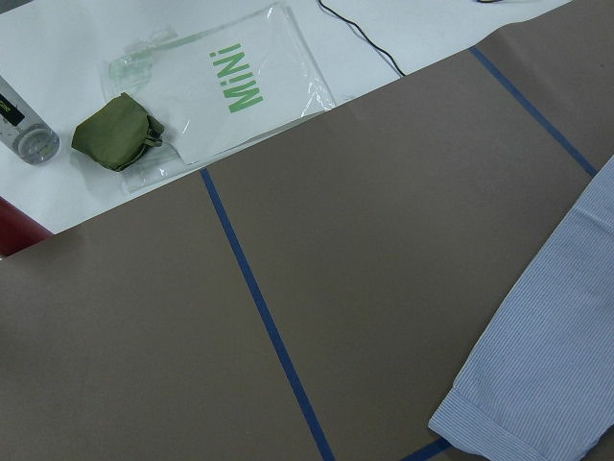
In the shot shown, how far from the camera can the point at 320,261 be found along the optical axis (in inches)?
19.64

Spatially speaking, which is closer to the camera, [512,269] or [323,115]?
[512,269]

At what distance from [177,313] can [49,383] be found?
151mm

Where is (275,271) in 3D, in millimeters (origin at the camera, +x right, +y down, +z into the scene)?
(-35, 43, 500)

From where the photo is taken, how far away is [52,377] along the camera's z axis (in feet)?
1.558

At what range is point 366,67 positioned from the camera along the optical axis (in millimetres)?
757

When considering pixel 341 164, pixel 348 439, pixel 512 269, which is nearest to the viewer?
pixel 348 439

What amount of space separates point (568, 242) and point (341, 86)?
43.1 centimetres

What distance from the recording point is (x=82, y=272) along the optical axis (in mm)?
527

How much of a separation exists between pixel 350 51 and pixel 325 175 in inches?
13.41

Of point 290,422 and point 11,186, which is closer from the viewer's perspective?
point 290,422

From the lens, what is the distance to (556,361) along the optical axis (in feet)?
1.390

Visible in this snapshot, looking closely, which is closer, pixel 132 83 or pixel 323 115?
pixel 323 115

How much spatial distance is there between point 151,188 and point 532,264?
53.8cm

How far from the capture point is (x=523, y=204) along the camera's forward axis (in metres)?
0.501

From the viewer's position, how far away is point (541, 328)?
43.7cm

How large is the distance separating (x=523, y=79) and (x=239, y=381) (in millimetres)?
510

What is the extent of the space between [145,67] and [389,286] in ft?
2.057

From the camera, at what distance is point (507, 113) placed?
1.827ft

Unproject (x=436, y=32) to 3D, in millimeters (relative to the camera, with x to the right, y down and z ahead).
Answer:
(224, -349, 775)

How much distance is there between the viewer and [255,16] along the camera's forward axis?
840 millimetres

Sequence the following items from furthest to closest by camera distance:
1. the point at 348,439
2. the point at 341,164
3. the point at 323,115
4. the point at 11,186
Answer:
the point at 11,186
the point at 323,115
the point at 341,164
the point at 348,439

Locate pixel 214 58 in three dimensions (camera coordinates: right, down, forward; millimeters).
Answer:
(-168, -315, 805)
